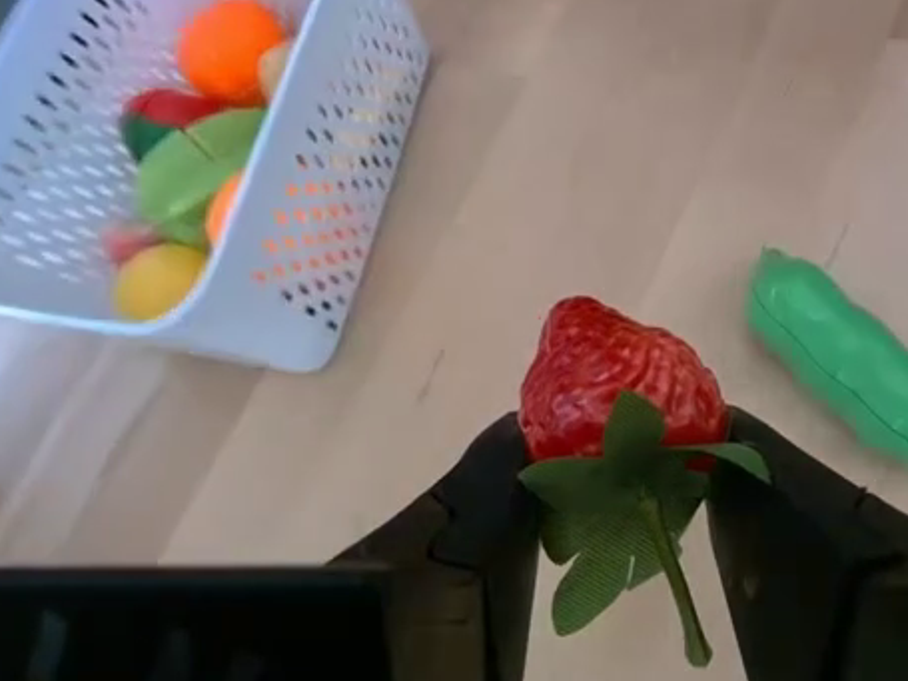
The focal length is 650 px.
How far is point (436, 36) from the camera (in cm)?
31.7
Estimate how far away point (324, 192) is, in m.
0.238
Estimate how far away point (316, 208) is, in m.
0.235
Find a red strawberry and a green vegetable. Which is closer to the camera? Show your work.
Red strawberry: pixel (605, 356), depth ≈ 8.8 cm
Green vegetable: pixel (903, 404), depth ≈ 19.1 cm
Comparison: 8.8 < 19.1
Closer to the camera: red strawberry
